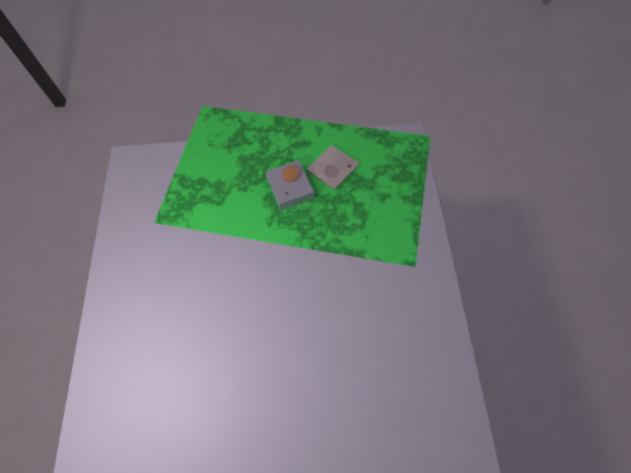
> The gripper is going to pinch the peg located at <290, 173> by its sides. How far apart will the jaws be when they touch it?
approx. 4.2 centimeters
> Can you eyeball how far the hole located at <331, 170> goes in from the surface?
approx. 0.4 centimeters
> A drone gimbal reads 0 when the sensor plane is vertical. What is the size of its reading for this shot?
approx. 63 degrees
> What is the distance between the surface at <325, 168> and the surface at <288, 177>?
approx. 10.5 centimeters
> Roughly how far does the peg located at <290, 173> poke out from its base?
approx. 0.7 centimeters
